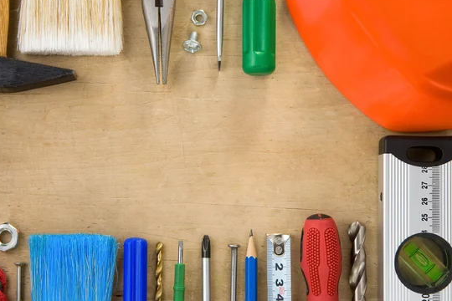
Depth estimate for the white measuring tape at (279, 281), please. 0.568 meters.
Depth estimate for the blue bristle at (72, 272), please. 0.554 meters.
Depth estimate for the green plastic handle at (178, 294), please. 0.566 meters.
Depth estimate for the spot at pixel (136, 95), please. 0.588 meters.
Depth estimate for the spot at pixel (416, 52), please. 0.522 meters.
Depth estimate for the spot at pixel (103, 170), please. 0.585 meters.
